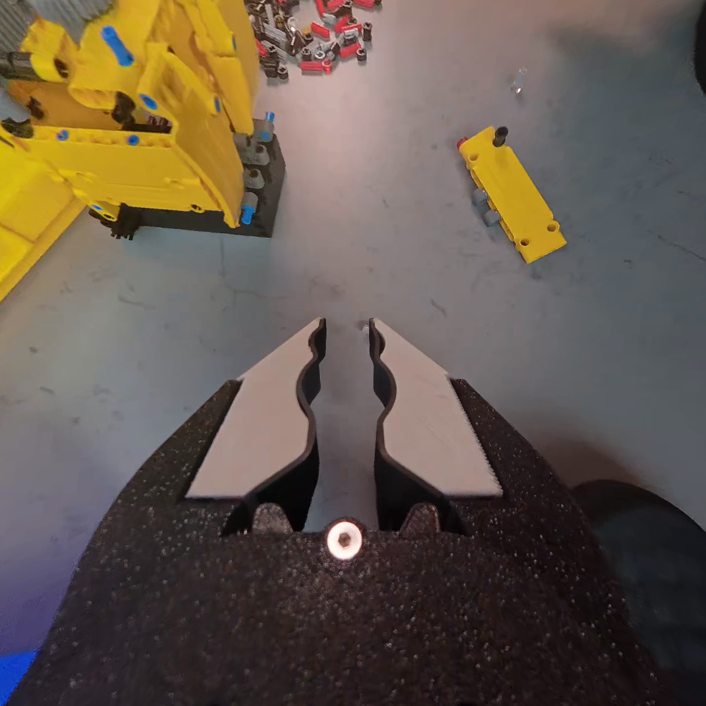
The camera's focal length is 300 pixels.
(1) Of the spot at (656, 446) and the spot at (410, 618), which has the smaller depth?
Solution: spot at (410, 618)
(2) distance camera the spot at (605, 199)
I need it in cm. A rough figure will do. Just the number.
Solution: 19
(3) Give me the direct distance from the spot at (139, 9) to the spot at (598, 589). I need it in cm. A rough figure will do. Just the number.
Solution: 21
(4) The spot at (627, 374) and the spot at (562, 150): which of them is farther from the lens?
Solution: spot at (562, 150)
(5) Find the distance between the spot at (139, 9) and the camera. I need it in cm. A rough figure will do. Just the number.
Solution: 11
